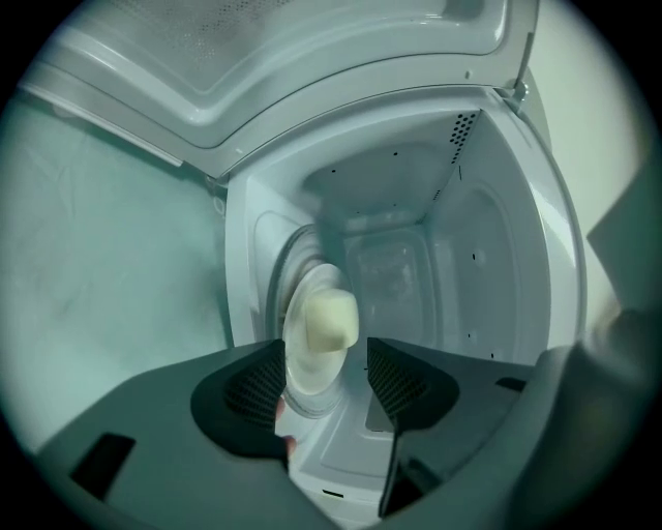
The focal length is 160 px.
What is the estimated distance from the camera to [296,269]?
0.150 m

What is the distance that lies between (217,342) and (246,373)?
0.090 meters

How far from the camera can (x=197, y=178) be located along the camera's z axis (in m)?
0.105

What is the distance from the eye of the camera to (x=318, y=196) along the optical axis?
17.1cm

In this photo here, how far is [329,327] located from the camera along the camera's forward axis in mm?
131

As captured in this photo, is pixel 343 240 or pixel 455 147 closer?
pixel 455 147

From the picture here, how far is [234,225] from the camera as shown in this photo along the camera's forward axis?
112 mm

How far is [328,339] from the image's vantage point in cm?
13.0

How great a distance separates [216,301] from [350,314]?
0.122 metres

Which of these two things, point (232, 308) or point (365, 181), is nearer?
point (232, 308)

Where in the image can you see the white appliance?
(497,259)

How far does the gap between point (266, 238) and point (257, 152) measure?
68mm

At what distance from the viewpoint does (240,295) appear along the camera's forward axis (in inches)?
4.17

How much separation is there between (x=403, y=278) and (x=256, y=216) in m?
0.289

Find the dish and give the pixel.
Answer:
(308, 346)

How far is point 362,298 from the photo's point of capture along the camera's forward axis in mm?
336

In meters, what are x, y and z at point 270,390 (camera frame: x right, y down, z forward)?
(-0.032, 0.066, 0.065)

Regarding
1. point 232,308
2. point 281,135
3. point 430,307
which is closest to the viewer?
point 281,135

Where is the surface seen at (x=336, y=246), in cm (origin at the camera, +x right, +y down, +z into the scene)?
(1.1, -3.5, 29.2)
